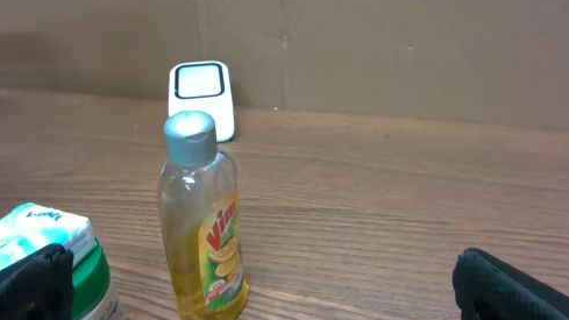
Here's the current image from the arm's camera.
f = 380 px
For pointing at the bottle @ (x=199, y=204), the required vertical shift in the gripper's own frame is down.
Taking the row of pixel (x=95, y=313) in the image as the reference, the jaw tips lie above it.
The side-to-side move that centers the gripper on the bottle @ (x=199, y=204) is 47 millimeters left.
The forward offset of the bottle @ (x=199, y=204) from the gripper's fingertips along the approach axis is 121 millimeters.
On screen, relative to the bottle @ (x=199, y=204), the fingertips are lower.
